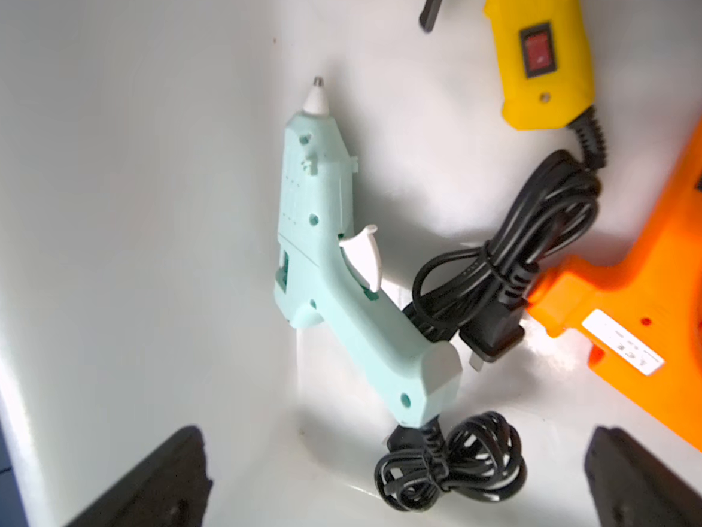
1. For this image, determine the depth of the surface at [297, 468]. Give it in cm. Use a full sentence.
In camera coordinates, the surface at [297, 468] has a depth of 28.3 cm.
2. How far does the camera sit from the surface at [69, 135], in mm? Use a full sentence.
Looking through the camera, the surface at [69, 135] is about 143 mm away.
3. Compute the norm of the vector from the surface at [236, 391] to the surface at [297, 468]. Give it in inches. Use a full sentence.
The 3D distance between the surface at [236, 391] and the surface at [297, 468] comes to 3.2 in.
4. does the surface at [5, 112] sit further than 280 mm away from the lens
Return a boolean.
false
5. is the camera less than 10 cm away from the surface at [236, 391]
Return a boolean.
false
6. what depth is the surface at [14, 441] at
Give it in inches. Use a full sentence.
The surface at [14, 441] has a depth from the camera of 6.4 in.
